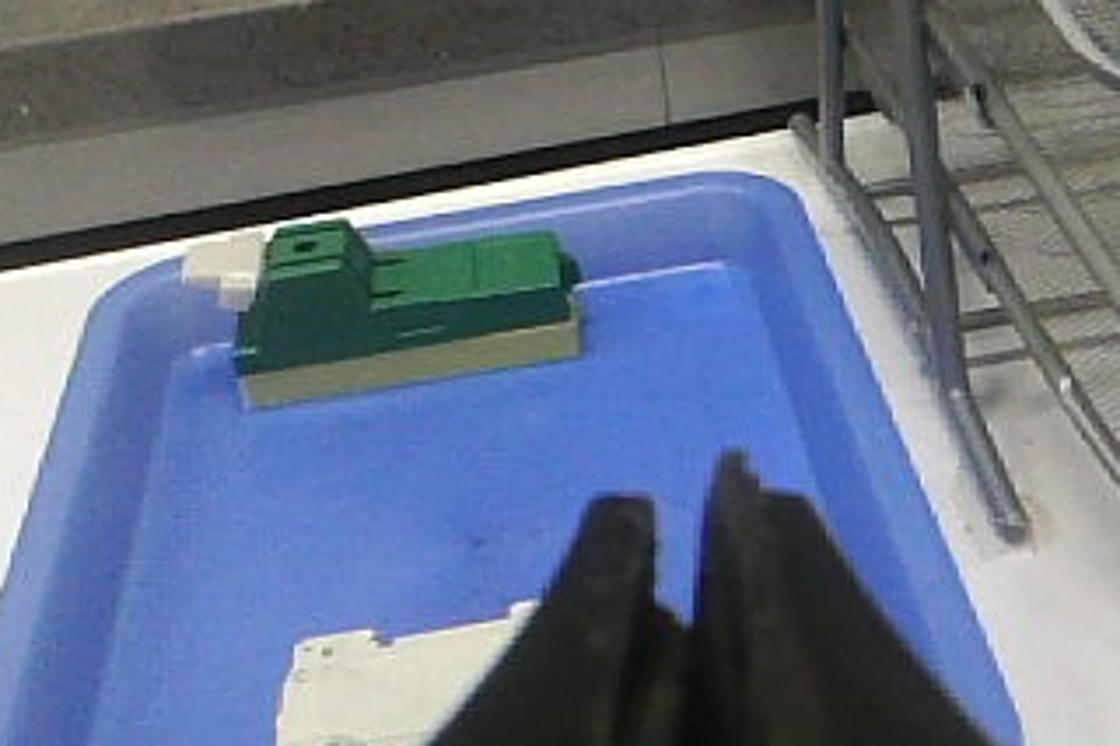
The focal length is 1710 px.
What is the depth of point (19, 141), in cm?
69.1
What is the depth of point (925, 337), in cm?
57.6
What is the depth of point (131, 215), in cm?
71.9
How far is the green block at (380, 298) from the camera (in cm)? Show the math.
Real size: about 11.4 cm
Opposite edges: (243, 320), (576, 269)
Apparent size = sqrt((576 - 243)^2 + (320 - 269)^2) = 337 px
Distance from the camera = focal length * real size / apparent size = 1710 * 11.4 / 337 = 57.8 cm
